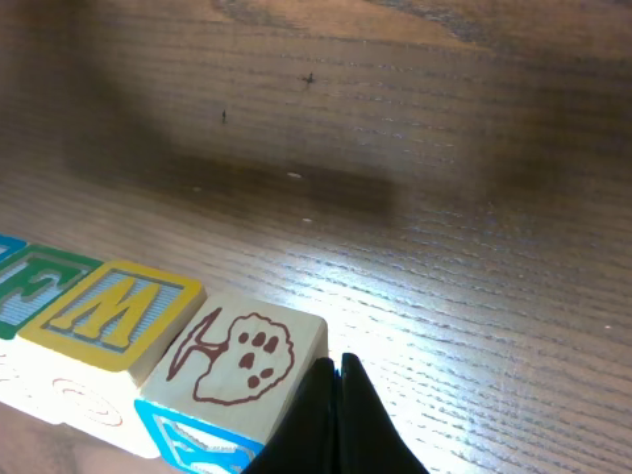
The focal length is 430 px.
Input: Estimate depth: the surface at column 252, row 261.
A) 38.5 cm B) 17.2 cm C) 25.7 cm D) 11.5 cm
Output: B) 17.2 cm
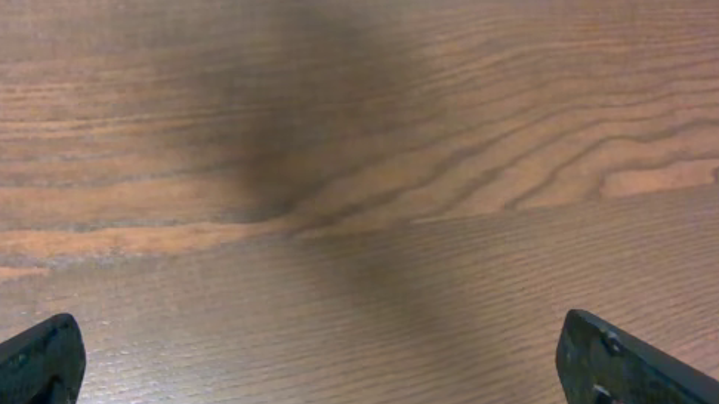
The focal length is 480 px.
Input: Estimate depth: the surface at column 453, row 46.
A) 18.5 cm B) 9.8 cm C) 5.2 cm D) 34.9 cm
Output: D) 34.9 cm
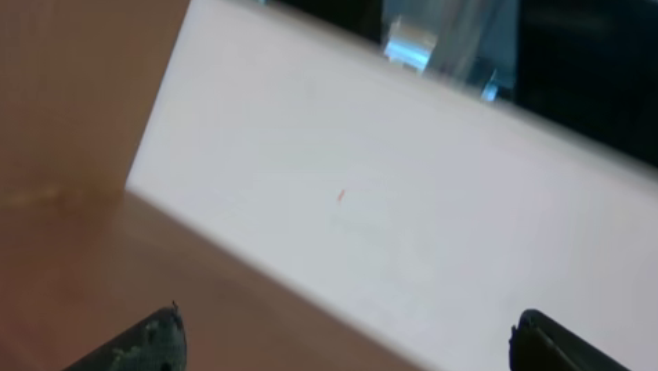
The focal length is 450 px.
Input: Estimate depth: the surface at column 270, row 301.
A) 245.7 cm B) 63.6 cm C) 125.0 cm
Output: B) 63.6 cm
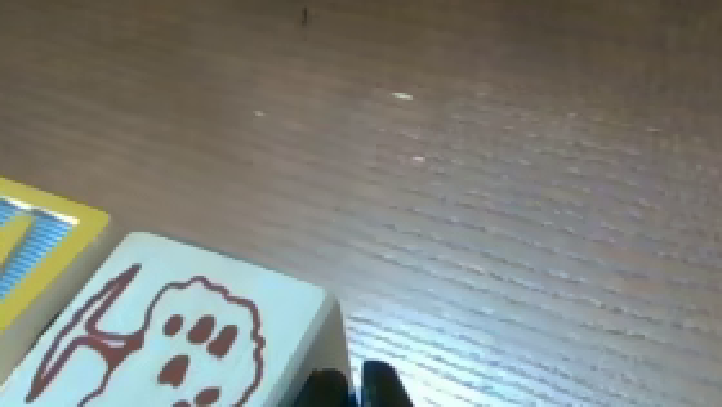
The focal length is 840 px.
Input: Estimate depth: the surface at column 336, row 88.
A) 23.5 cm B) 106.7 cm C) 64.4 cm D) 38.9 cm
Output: A) 23.5 cm
